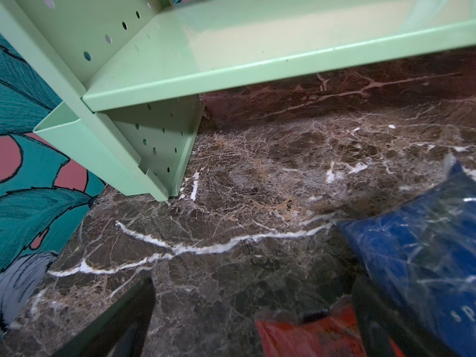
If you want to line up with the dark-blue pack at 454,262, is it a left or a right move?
right
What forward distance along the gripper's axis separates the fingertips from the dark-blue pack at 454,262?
0.006 m
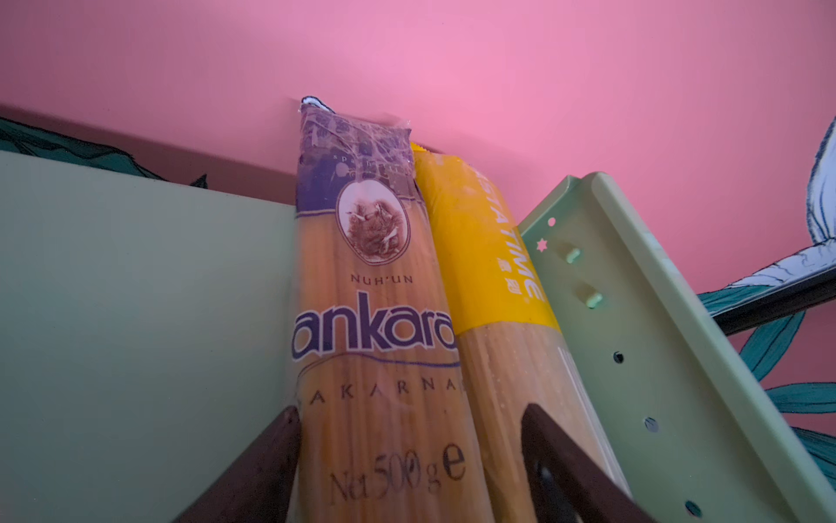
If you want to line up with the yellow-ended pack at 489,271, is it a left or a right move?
right
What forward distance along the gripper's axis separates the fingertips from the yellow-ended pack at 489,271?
0.078 m
